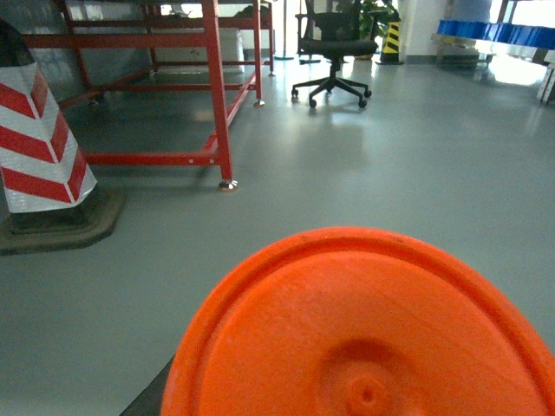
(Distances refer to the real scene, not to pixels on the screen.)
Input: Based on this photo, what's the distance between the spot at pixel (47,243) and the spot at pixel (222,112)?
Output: Approximately 721 millimeters.
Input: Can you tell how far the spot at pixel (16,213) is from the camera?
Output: Approximately 1104 millimeters.
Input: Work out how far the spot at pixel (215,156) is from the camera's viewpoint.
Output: Approximately 1384 millimeters.
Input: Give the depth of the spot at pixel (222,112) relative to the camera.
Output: Approximately 1281 millimeters.
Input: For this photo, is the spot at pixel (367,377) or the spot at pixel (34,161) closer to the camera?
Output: The spot at pixel (367,377).
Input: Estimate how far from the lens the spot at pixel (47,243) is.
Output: Approximately 1091 millimeters.
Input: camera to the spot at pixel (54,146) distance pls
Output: Approximately 1056 millimeters.
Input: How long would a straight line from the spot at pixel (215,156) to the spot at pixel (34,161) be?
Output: Approximately 590 millimeters.
